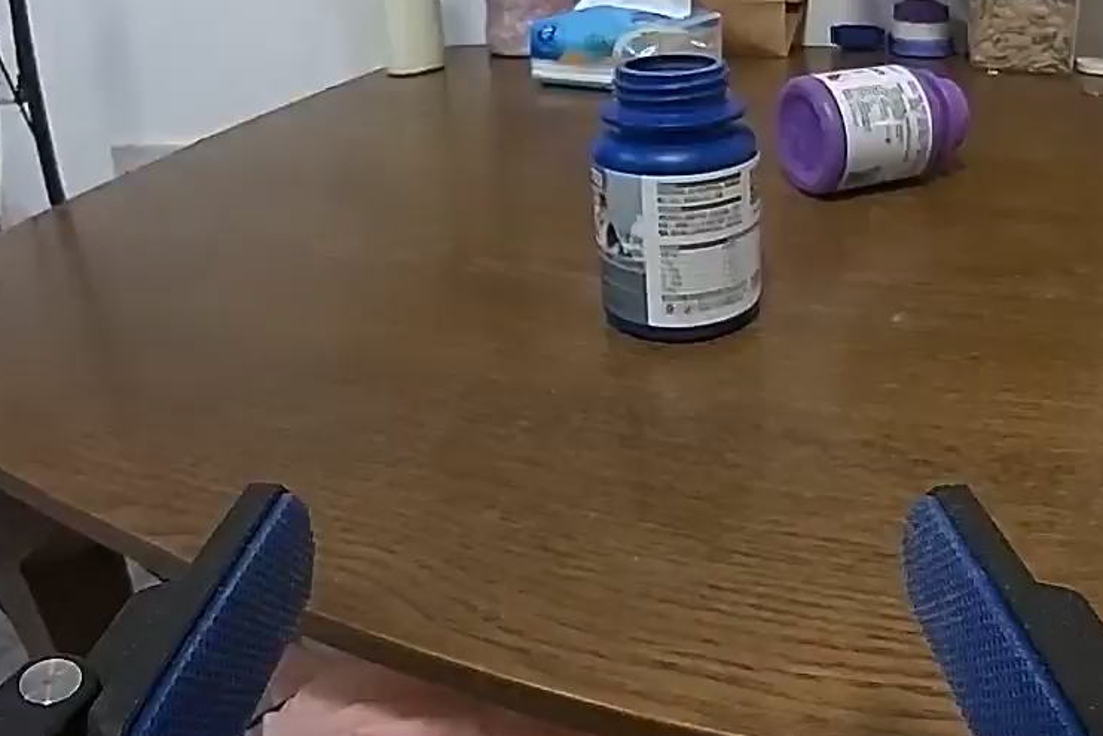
### If you use the purple bottle at (858, 124) as a reference, is the blue-lidded bottle at (677, 197) on the left or the right in the photo?
left

### Is the blue-lidded bottle at (677, 197) narrow enough to fit between fingers that open to 41 mm? Reply YES or NO.
NO

